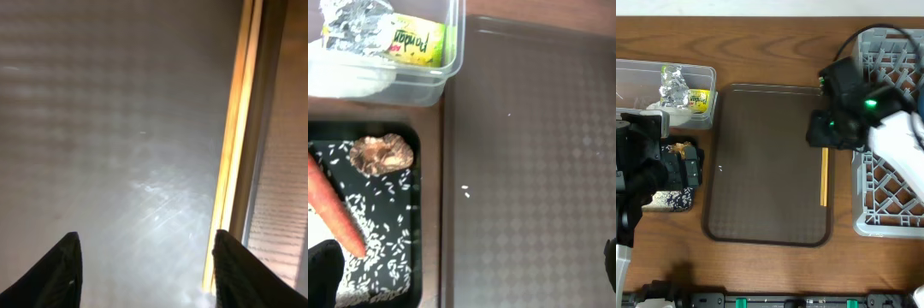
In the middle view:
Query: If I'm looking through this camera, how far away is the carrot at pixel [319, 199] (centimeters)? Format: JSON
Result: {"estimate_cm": 26.6}
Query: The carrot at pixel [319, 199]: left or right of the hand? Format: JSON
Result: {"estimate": "left"}
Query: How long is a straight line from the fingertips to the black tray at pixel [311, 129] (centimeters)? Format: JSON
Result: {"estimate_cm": 26.0}
